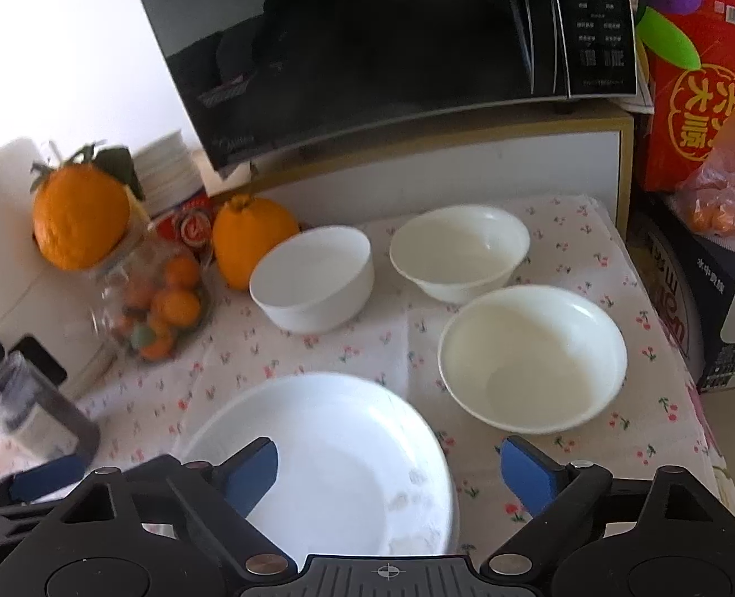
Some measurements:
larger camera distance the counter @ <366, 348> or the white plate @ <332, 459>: The counter.
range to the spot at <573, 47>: 292 mm.
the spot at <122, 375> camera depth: 392 mm.
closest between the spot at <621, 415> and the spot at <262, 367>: The spot at <621, 415>.
